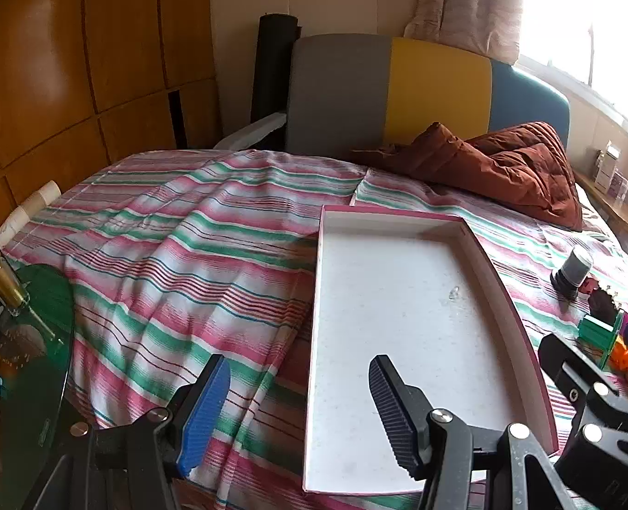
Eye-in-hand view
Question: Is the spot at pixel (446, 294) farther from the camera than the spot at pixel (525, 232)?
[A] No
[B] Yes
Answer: A

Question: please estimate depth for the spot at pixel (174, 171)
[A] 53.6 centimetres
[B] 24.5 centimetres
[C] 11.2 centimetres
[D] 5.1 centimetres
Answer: A

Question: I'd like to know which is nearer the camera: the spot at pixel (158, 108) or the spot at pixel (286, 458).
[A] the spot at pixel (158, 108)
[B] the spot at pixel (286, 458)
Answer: B

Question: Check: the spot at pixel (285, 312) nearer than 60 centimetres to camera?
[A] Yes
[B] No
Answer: A

